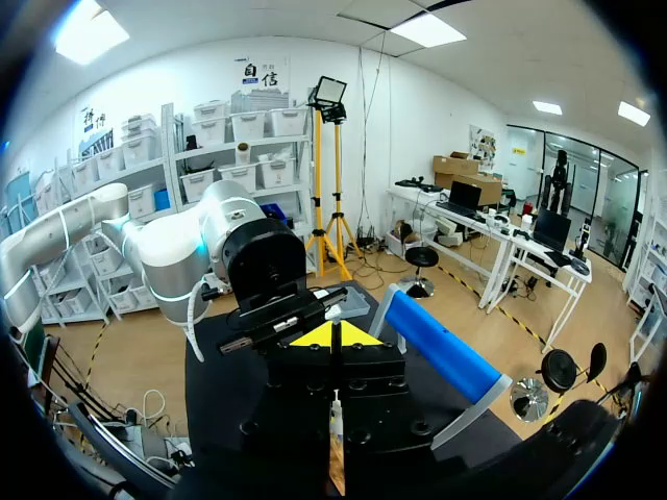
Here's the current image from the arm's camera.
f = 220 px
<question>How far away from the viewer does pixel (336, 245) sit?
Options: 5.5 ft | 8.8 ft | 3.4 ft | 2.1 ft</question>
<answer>8.8 ft</answer>
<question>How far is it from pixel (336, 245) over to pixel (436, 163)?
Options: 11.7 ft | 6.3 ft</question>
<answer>6.3 ft</answer>
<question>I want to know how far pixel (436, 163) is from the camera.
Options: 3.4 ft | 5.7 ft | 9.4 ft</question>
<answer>9.4 ft</answer>
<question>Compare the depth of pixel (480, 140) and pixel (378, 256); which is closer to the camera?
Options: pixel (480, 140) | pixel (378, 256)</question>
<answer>pixel (378, 256)</answer>
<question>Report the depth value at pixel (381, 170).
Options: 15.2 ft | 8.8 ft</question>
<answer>8.8 ft</answer>
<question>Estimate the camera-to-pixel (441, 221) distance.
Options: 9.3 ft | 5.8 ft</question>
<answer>9.3 ft</answer>
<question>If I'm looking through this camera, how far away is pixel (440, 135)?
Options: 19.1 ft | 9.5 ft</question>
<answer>9.5 ft</answer>
